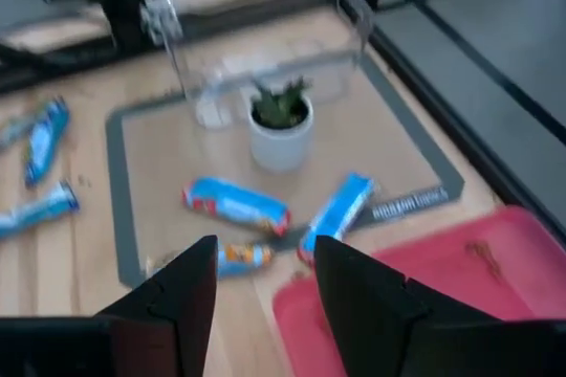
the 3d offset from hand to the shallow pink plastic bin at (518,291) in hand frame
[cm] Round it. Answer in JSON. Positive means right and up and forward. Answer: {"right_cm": 27, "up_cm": -16, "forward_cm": 18}
